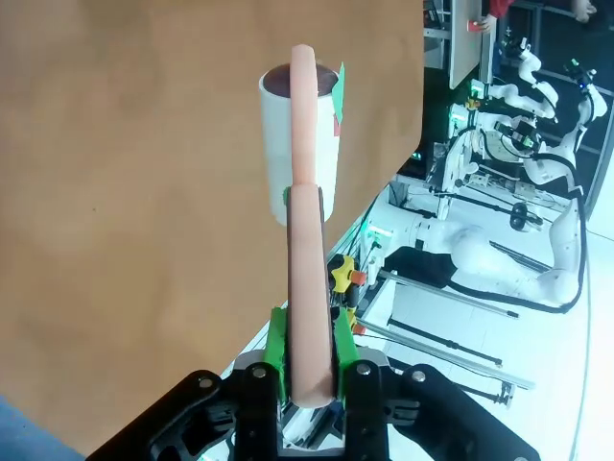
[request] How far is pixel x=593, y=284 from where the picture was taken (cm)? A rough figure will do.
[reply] 307 centimetres
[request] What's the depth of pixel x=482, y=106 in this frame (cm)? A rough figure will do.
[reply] 231 centimetres
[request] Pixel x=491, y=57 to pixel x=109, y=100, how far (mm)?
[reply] 4084 millimetres
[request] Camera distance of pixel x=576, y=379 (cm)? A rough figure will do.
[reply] 240 centimetres
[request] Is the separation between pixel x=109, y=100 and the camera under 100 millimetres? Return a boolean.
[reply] false
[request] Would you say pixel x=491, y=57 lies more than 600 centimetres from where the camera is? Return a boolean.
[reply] false
